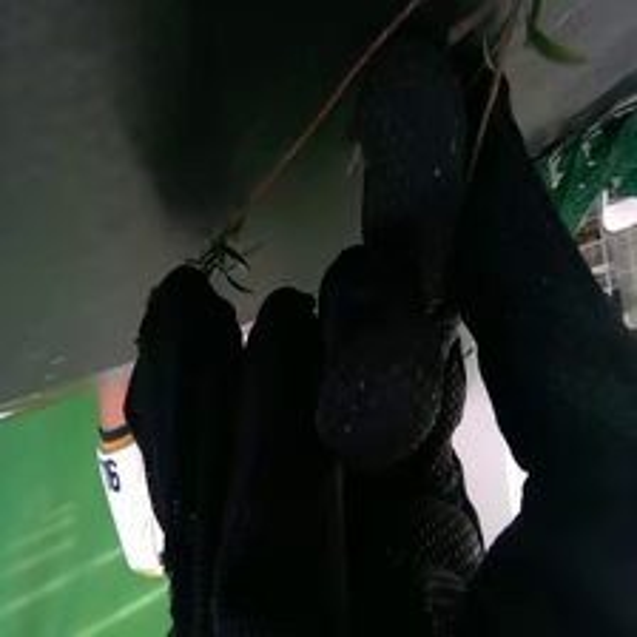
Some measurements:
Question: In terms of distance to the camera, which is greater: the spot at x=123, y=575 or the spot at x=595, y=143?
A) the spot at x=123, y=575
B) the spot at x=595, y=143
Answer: A

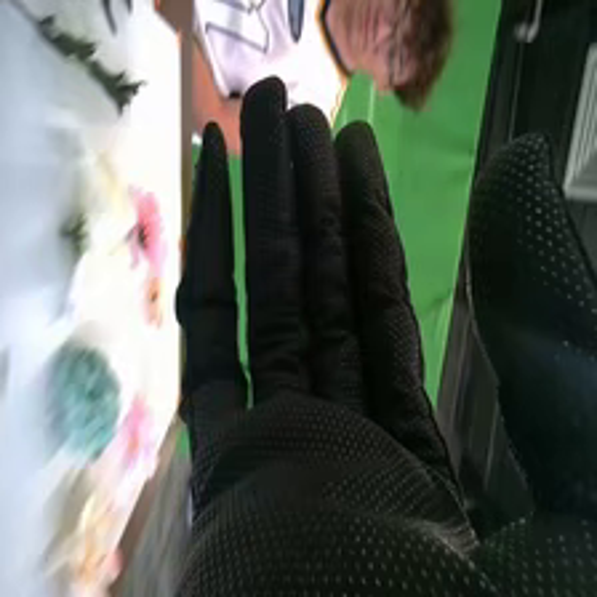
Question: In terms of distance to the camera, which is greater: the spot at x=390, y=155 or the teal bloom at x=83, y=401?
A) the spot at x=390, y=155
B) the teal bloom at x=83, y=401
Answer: A

